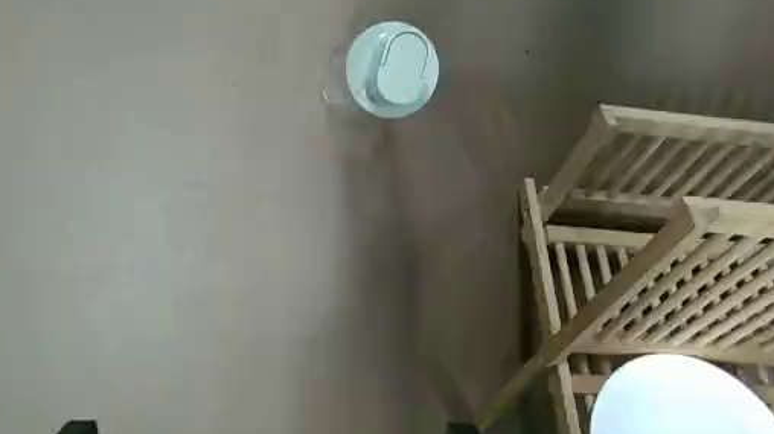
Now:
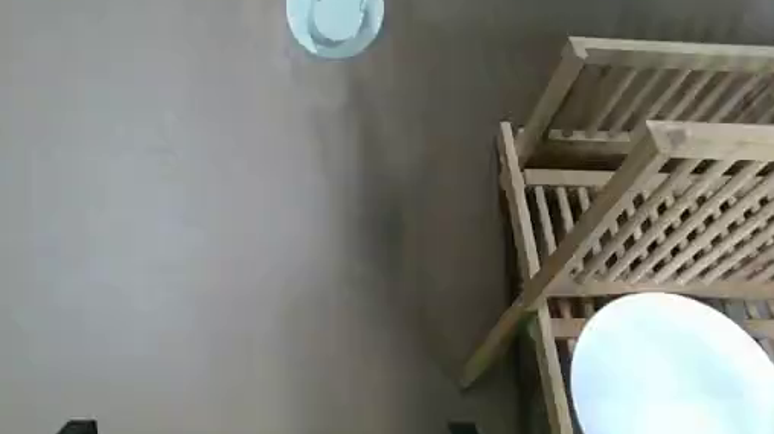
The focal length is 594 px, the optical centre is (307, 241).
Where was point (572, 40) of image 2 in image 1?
[602, 108]
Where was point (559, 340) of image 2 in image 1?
[578, 395]
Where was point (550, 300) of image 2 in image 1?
[571, 356]
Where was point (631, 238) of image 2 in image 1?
[654, 301]
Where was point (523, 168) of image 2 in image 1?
[545, 223]
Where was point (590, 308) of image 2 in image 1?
[607, 365]
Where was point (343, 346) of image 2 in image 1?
[358, 388]
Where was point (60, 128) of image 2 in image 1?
[97, 158]
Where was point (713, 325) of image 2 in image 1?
[729, 389]
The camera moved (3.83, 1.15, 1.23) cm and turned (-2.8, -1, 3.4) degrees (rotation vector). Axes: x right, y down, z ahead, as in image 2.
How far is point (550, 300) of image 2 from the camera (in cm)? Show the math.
Same point in image 1: (571, 356)
Lens distortion: small
With the camera's turn undone = (571, 356) rotated by (2.8, 1, -3.4) degrees = (587, 311)
Shift in x = 587 − 550 = 37 px
Pixels from centre = 587 − 307 = 280 px
Depth = (focal length × move right − pixels from centre × move ahead) ÷ shift = (594 × 3.83 − 280 × 1.23) ÷ 37 = (2275.02 − 344.4) ÷ 37 = 1930.62 ÷ 37 = 52.2 cm
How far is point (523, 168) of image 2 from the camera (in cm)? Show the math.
Same point in image 1: (545, 223)
Lens distortion: small
With the camera's turn undone = (545, 223) rotated by (2.8, 1, -3.4) degrees = (556, 179)
Shift in x = 556 − 523 = 33 px
Pixels from centre = 556 − 307 = 249 px
Depth = (focal length × move right − pixels from centre × move ahead) ÷ shift = (594 × 3.83 − 249 × 1.23) ÷ 33 = (2275.02 − 306.27) ÷ 33 = 1968.75 ÷ 33 = 59.7 cm
